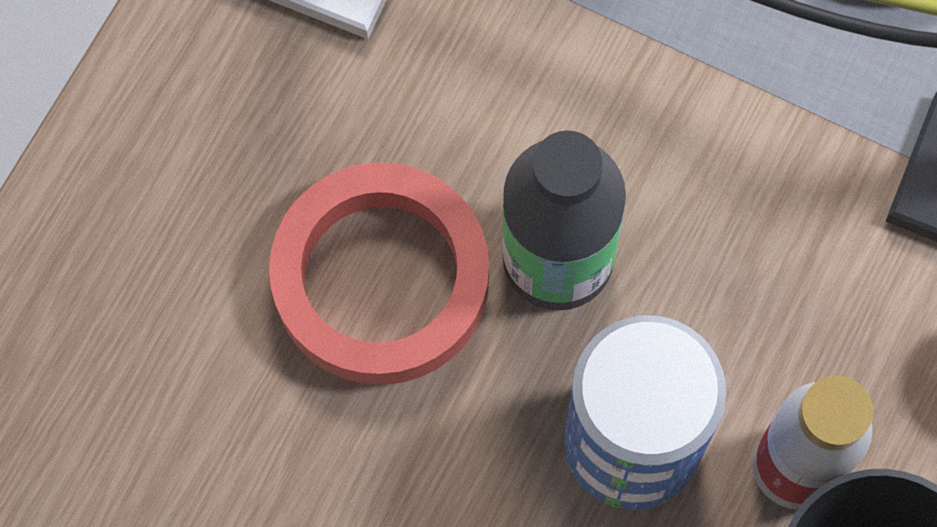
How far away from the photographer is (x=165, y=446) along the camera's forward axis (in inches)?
40.19

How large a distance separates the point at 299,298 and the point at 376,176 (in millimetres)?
72

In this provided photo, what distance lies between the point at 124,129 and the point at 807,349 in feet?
1.18

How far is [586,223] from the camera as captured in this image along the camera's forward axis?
0.93 meters

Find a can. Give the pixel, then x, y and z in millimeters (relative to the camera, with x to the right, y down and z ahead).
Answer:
[643, 410], at (75, 63, 898)

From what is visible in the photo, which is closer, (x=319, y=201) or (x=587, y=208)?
(x=587, y=208)

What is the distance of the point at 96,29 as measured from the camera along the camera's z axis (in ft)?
5.90

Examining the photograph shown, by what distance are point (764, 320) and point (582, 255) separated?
13.0 centimetres

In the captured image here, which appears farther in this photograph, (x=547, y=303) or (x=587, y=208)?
(x=547, y=303)

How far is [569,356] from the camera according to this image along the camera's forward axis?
3.382ft

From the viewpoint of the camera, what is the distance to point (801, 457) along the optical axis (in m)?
0.92

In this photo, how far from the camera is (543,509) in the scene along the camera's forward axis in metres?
1.01

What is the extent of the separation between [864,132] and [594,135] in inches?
5.36

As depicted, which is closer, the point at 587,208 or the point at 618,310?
the point at 587,208

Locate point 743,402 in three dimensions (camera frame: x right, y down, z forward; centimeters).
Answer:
(13.4, 6.8, 102.3)

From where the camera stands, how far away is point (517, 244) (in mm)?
964

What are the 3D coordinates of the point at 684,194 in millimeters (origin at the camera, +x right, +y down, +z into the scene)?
(108, -35, 1053)

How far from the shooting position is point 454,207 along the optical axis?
1028mm
